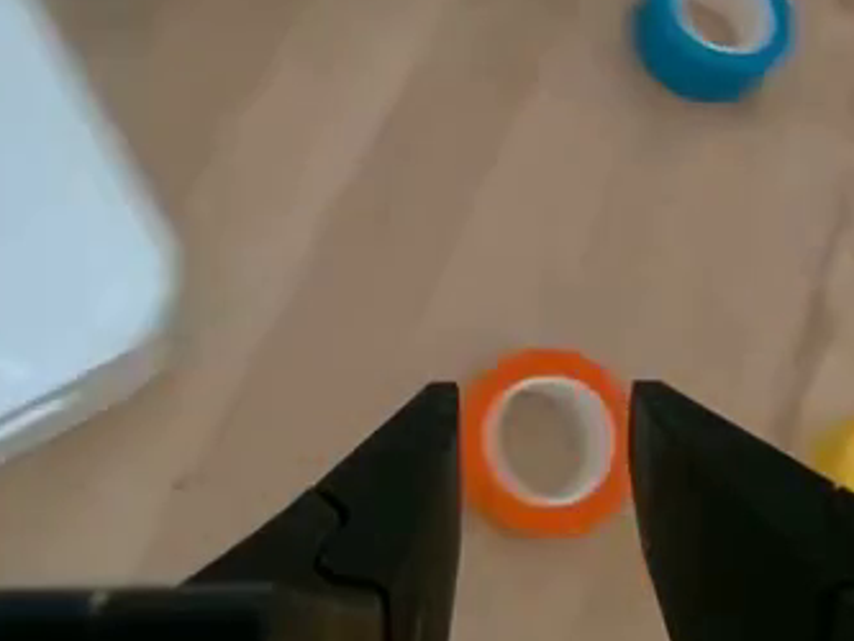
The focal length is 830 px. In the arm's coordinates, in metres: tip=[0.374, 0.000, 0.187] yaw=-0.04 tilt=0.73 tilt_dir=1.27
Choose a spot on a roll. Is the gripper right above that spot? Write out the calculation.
Roll: pixel (539, 439)
Going straight down, the gripper lands at: (369, 509)
Offset right in the picture ≈ 0.060 m
Offset up in the picture ≈ 0.024 m
Picture right, in the arm's axes = (cos(yaw), sin(yaw)) = (cos(-0.04), sin(-0.04)) = (0.999, -0.040)
Picture up, in the arm's axes = (-sin(yaw), cos(yaw)) = (0.040, 0.999)
Move = offset right × picture right + offset up × picture up = 0.060 × (0.999, -0.040) + 0.024 × (0.040, 0.999) = (0.061, 0.022) m
Goal = tip + move = (0.374, 0.000) + (0.061, 0.022) = (0.435, 0.022) m
Distance to move = √(0.061² + 0.022²) = 0.065 m
Lined up (within 0.02 m)? 0.065 ≥ 0.02, so no
